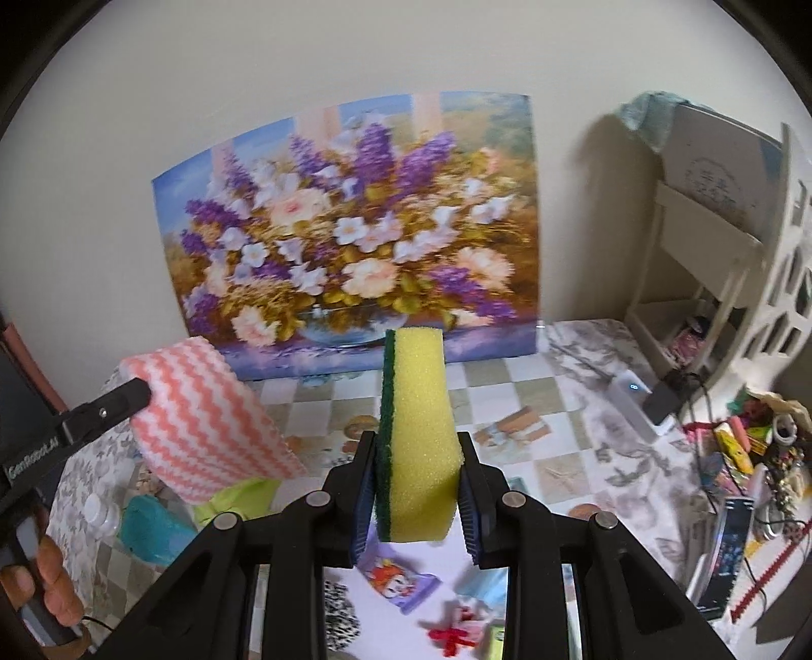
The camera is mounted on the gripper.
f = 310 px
Question: How broad is the yellow sponge at (418, 448)?
Answer: 2.7 centimetres

Question: How far is the yellow sponge at (418, 448) from the purple packet at (404, 587)?
Answer: 23.4 centimetres

Question: At what distance from the camera does the yellow sponge at (418, 448) appear?
Answer: 9.9 centimetres

